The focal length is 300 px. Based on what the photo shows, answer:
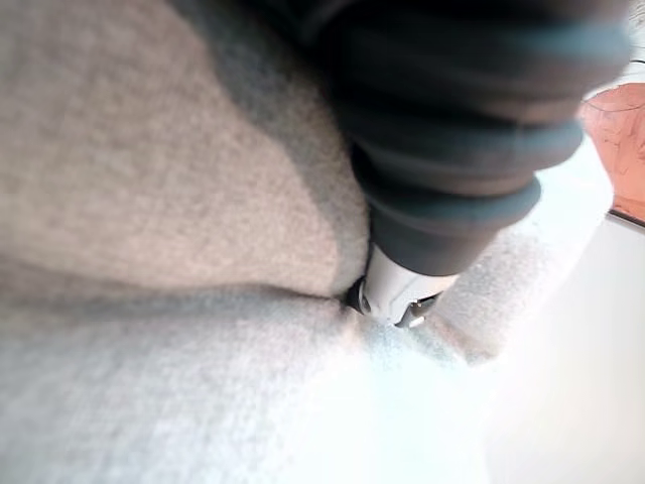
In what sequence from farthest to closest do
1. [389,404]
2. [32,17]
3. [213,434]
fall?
[389,404]
[213,434]
[32,17]

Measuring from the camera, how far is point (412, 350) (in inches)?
4.30

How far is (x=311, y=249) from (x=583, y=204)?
9.0 cm

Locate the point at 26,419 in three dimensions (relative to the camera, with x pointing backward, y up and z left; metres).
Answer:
(-0.048, -0.028, 0.049)

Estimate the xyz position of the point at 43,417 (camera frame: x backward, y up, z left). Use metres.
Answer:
(-0.050, -0.028, 0.048)

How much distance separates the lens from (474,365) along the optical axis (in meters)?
0.117

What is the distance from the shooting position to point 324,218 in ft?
0.244

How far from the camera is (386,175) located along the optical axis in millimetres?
65

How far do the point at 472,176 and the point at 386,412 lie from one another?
0.250 feet

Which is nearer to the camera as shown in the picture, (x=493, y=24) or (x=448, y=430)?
(x=493, y=24)

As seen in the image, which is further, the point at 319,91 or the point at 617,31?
the point at 319,91

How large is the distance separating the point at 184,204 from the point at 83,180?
1.6 cm

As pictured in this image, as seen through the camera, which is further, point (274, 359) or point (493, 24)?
point (274, 359)

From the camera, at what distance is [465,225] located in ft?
0.211

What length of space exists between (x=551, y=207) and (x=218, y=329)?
0.104 metres

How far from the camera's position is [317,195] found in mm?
72

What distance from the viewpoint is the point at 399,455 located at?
0.311 ft

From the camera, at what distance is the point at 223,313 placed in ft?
0.229

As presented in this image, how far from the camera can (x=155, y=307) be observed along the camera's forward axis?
0.063 meters

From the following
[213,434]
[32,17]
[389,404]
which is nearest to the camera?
[32,17]

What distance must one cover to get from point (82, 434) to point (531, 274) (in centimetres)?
12.0

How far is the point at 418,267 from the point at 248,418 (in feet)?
0.172

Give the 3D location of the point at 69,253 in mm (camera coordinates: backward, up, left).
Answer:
(-54, -1, 46)
